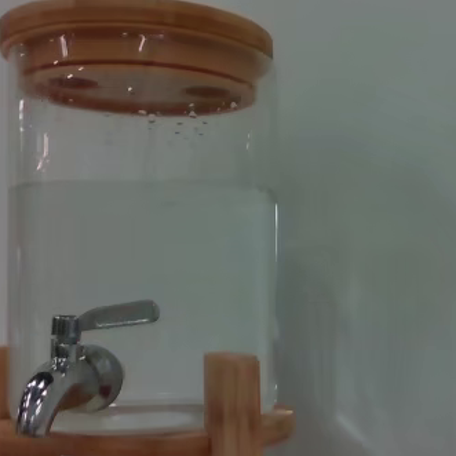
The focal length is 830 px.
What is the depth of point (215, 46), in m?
0.444
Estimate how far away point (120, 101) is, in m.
0.429
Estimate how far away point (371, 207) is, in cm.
56.3
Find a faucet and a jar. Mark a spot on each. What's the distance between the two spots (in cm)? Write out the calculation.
Faucet: at (69, 368), depth ~ 39.5 cm
Jar: at (141, 267), depth ~ 42.3 cm
Offset in the image plane ~ 5.3 cm
Depth offset = 42.3 - 39.5 = 2.8 cm
Distance = sqrt(offset in the image plane**2 + depth offset**2) = sqrt(5.3**2 + 2.8**2) = 6.0 cm
